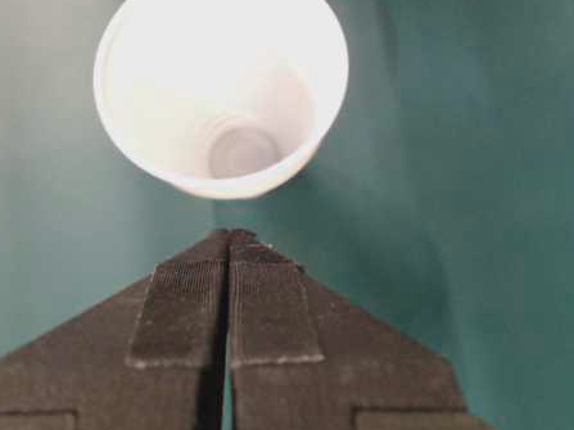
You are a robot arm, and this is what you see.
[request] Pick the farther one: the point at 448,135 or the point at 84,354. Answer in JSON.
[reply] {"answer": "point at 448,135"}
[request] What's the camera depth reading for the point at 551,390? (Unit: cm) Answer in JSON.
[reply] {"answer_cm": 29.6}
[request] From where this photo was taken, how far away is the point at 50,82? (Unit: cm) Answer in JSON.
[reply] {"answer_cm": 34.3}
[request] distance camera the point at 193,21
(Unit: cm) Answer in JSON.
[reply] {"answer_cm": 29.3}
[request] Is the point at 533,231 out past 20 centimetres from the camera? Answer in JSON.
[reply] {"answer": true}
